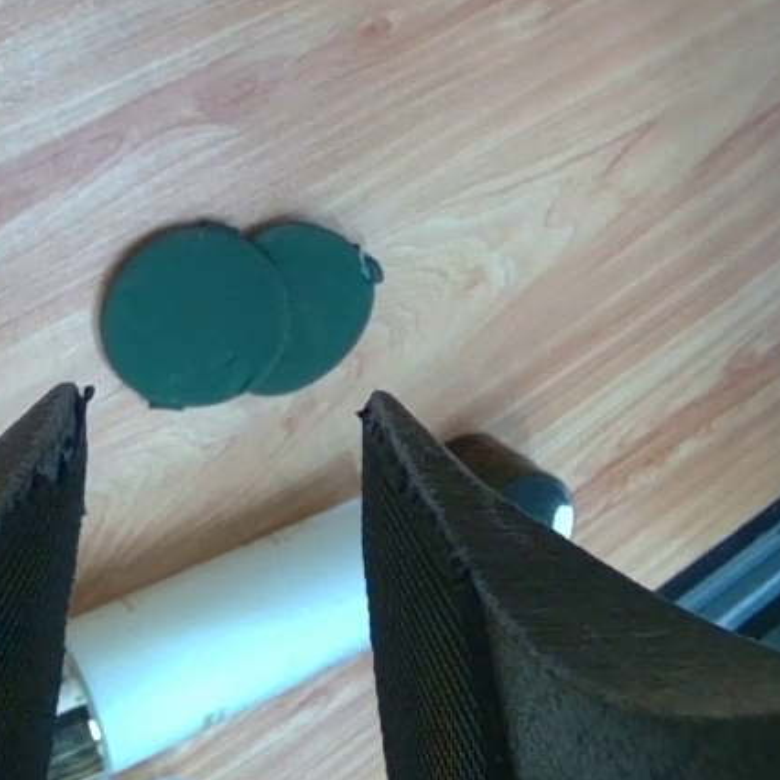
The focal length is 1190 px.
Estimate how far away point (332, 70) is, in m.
0.34
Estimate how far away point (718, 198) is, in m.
0.42
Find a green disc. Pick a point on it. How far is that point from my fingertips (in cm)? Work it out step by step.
Where the fingertips would meet: pixel (221, 420), depth ≈ 14.9 cm
Green disc: pixel (198, 314), depth ≈ 32.5 cm
Ahead = object depth - fingertip depth = 32.5 - 14.9 = 17.6 cm
Right of the fingertips ≈ -0.7 cm
Down from the fingertips ≈ -0.6 cm
Distance = √(ahead² + right² + down²) = √(17.6² + (-0.7)² + (-0.6)²) = 17.6 cm
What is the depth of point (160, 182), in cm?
32.0
